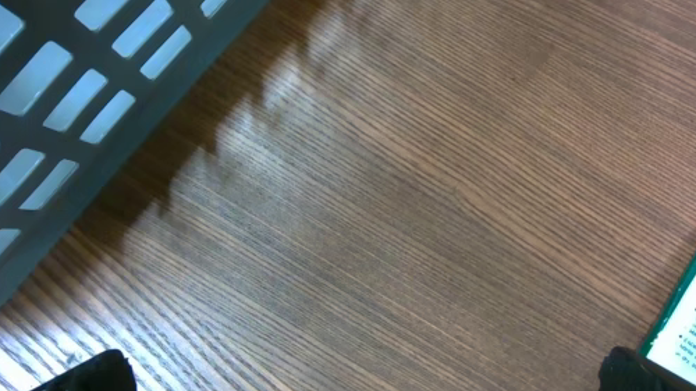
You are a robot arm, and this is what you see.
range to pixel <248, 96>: 25 cm
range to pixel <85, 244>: 24 cm
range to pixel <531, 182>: 23 cm
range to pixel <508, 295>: 22 cm
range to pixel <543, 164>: 23 cm
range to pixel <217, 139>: 25 cm
